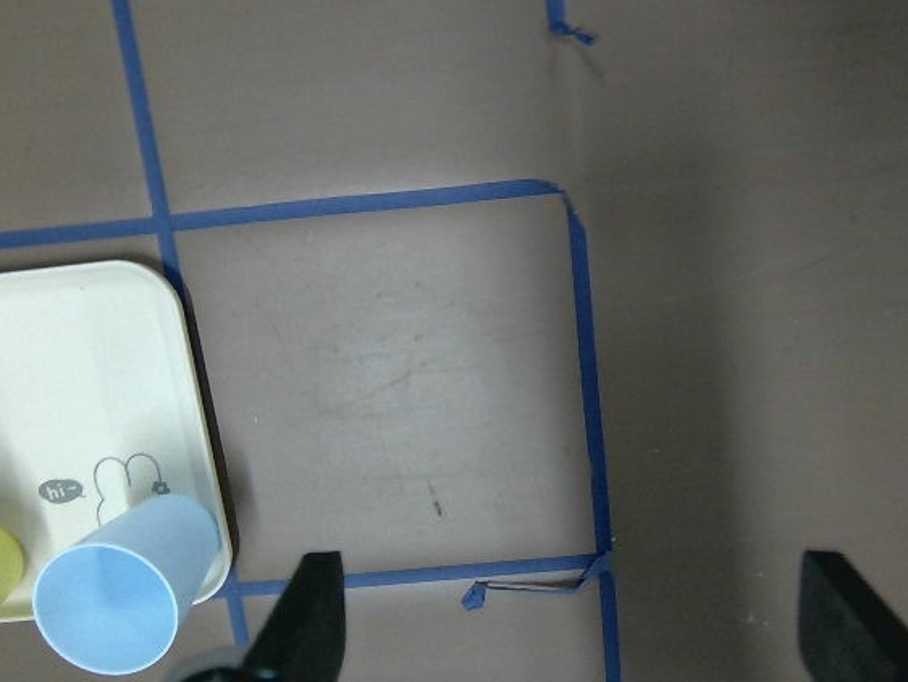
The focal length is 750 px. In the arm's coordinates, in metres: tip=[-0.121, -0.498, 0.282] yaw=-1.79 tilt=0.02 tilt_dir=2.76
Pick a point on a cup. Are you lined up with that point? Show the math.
Cup: pixel (113, 597)
Spot straight below the gripper: (547, 329)
Gap right in the picture ≈ -0.259 m
Gap up in the picture ≈ -0.149 m
Picture right, in the arm's axes = (cos(yaw), sin(yaw)) = (cos(-1.79), sin(-1.79)) = (-0.217, -0.976)
Picture up, in the arm's axes = (-sin(yaw), cos(yaw)) = (0.976, -0.217)
Move = gap right · picture right + gap up · picture up = -0.259 · (-0.217, -0.976) + (-0.149) · (0.976, -0.217) = (-0.089, 0.285) m
Target = tip + move = (-0.121, -0.498) + (-0.089, 0.285) = (-0.210, -0.213) m
Length of the move = √((-0.089)² + 0.285²) = 0.299 m
Lined up (within 0.02 m)? 0.299 ≥ 0.02, so no
